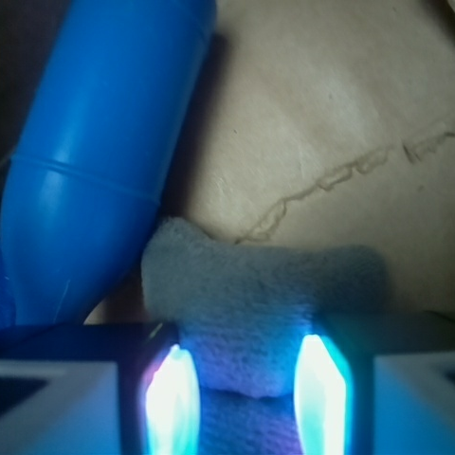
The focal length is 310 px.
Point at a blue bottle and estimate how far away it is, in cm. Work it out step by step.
Location: (90, 161)
Edge pixels: (22, 134), (165, 177)
Size in pixels = sqrt((165 - 22)^2 + (177 - 134)^2) = 149 px
Actual size: about 3.3 cm
Distance from the camera = focal length * actual size / size in pixels = 310 * 3.3 / 149 = 6.9 cm
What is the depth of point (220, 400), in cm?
8.1
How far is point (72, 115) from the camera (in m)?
0.063
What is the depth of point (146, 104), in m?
0.067
